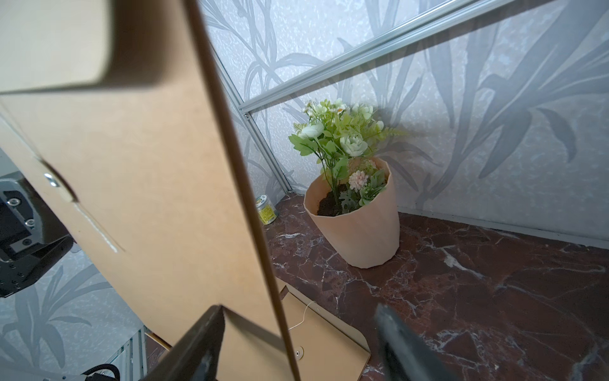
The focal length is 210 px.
How far forward, along the gripper's axis, is the flower pot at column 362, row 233 from the tips of the jaws (cm)? Just the number.
=> 28
The flower pot: left or right of the hand?
=> right
